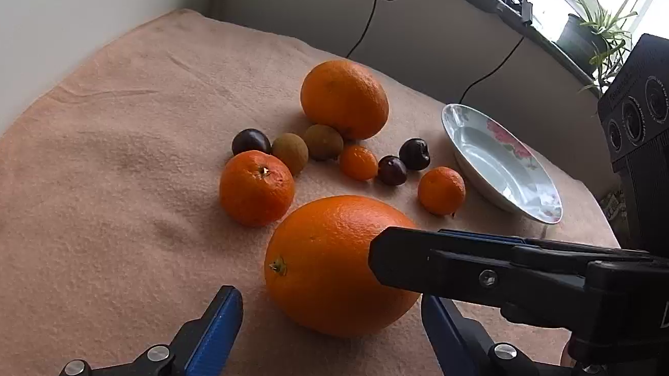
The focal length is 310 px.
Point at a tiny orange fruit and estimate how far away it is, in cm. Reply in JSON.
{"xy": [256, 189], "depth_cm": 14.9}
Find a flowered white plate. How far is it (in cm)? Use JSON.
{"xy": [493, 160], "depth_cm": 34.5}
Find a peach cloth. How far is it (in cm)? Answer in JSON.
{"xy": [88, 235], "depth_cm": 12.1}
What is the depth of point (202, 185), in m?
0.170
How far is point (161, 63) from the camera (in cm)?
23.4
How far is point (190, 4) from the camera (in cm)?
36.3
